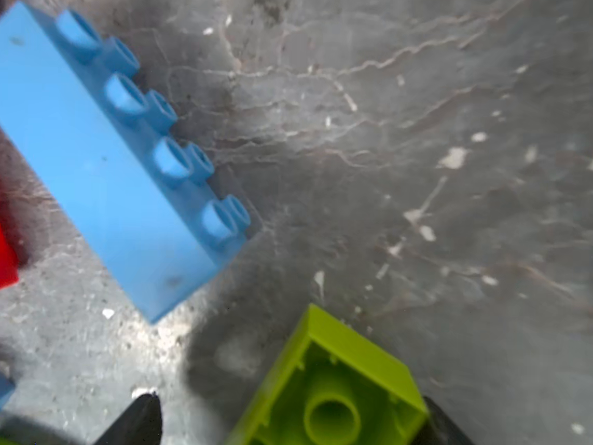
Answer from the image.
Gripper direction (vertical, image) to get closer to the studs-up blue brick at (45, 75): up.
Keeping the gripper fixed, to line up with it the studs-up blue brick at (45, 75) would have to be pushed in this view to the right.
